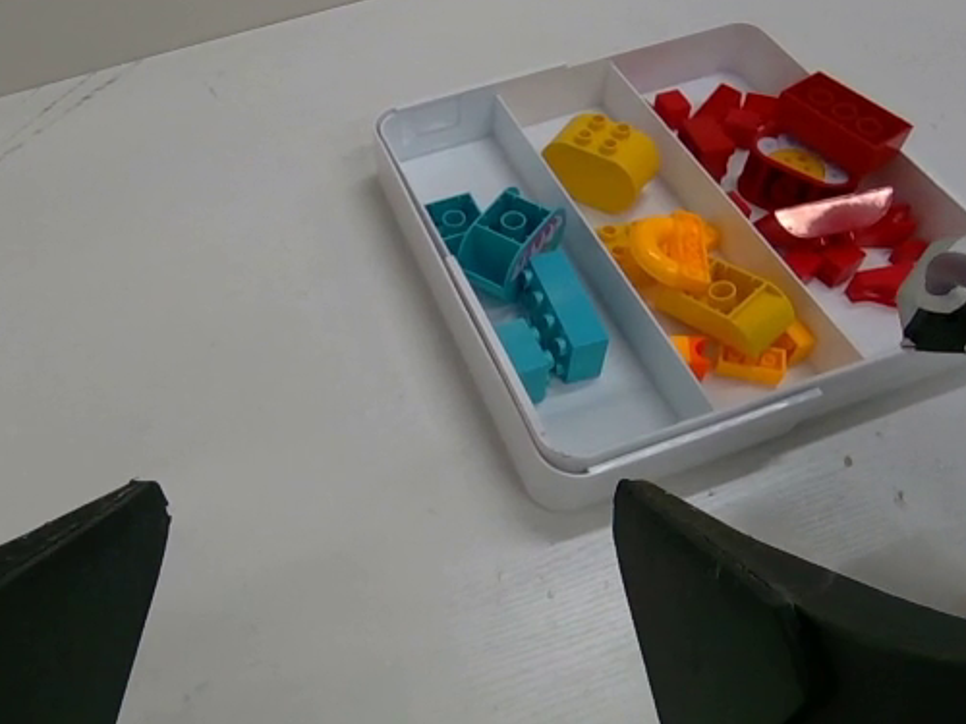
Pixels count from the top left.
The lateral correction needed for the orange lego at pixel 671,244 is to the right.
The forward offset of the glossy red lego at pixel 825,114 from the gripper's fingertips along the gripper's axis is 310 mm.
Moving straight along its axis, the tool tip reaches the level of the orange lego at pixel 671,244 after 236 mm.
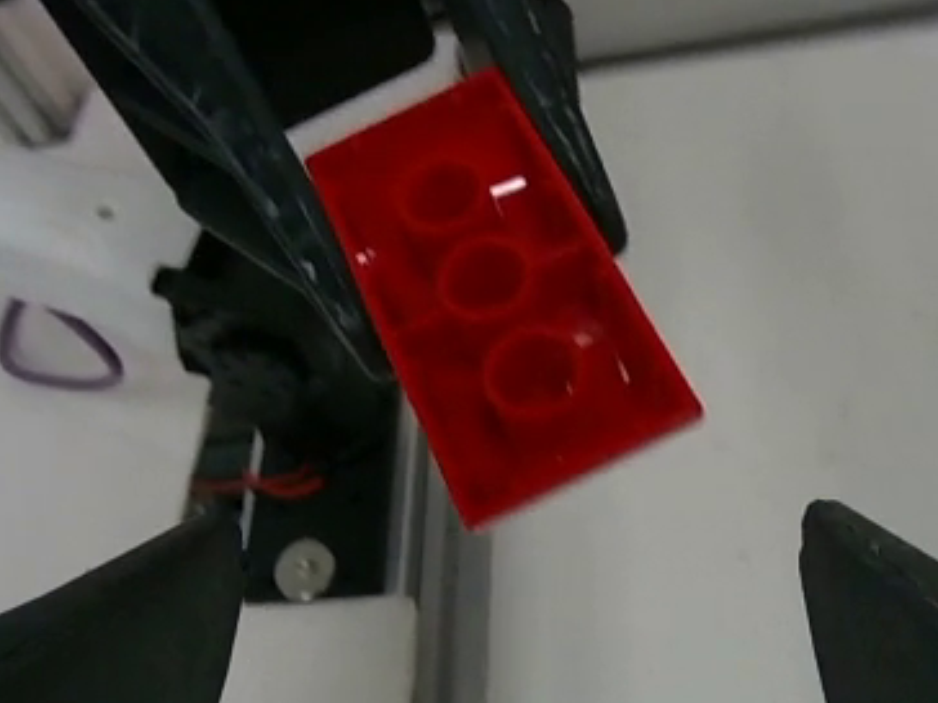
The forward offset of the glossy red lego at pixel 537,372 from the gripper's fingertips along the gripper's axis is 8 mm.
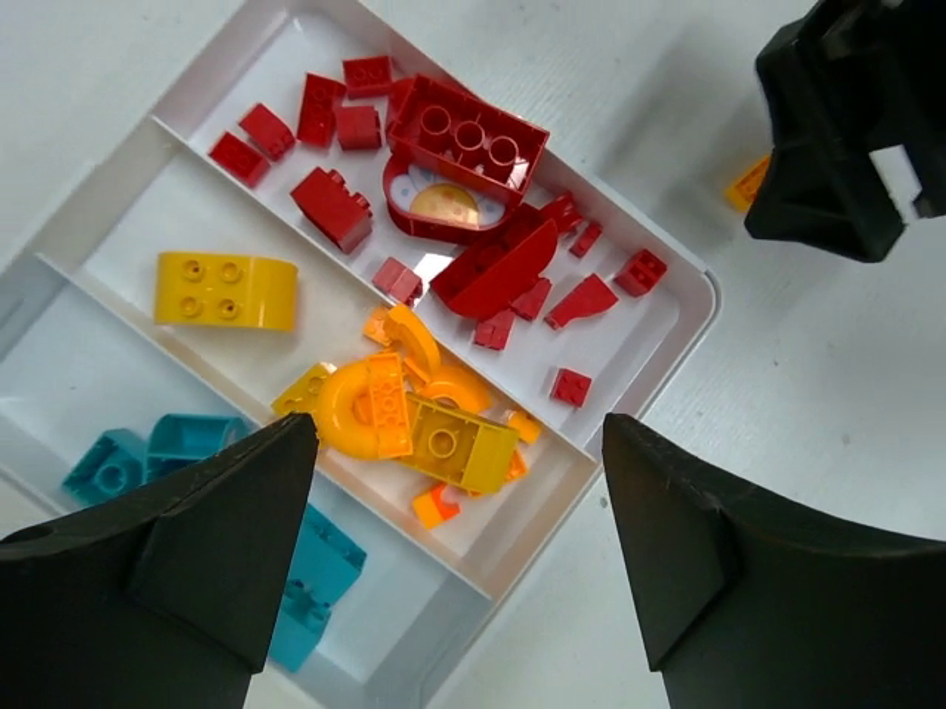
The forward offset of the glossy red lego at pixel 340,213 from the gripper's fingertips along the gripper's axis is 138 mm.
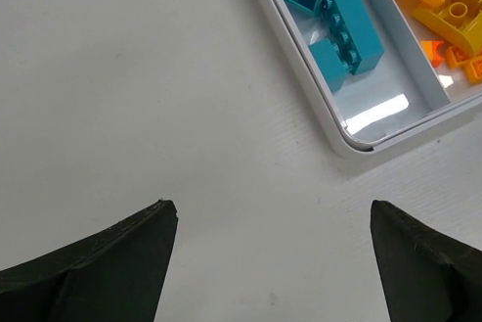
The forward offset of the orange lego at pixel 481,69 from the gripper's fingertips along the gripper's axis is 169 mm.
